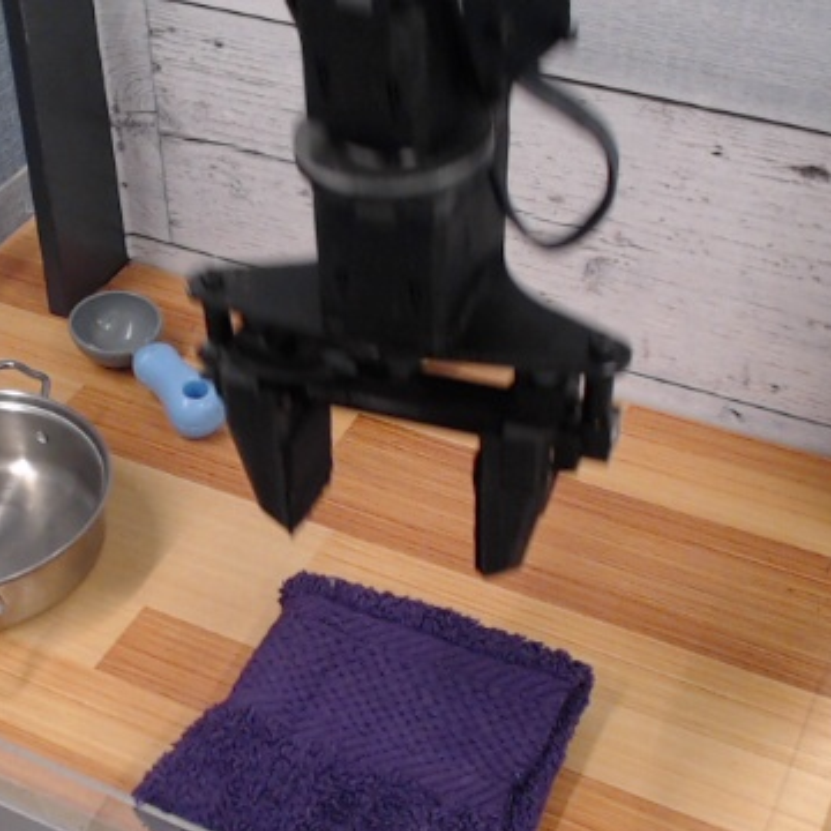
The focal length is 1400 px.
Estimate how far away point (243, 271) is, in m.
0.327
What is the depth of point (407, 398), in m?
0.324
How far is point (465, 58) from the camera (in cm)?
25.5
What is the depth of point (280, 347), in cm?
33.3
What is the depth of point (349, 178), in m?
0.269
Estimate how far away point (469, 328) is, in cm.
30.7
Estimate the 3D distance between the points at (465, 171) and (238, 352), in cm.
7.9
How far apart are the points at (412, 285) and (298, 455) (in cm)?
7.1
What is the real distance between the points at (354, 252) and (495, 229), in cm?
4.5
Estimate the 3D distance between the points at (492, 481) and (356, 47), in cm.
10.2
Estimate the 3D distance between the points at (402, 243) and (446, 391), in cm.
4.5
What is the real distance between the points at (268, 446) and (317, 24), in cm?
10.8
